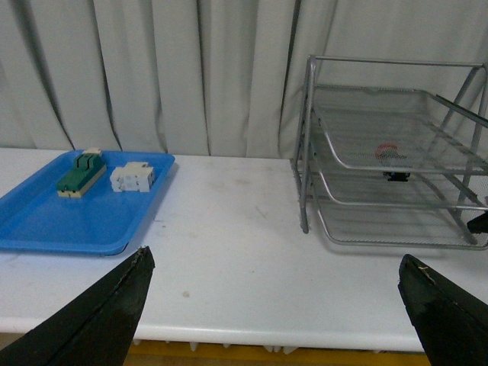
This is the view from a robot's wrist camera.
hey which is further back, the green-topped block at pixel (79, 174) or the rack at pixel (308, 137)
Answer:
the green-topped block
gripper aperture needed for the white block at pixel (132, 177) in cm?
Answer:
8.7 cm
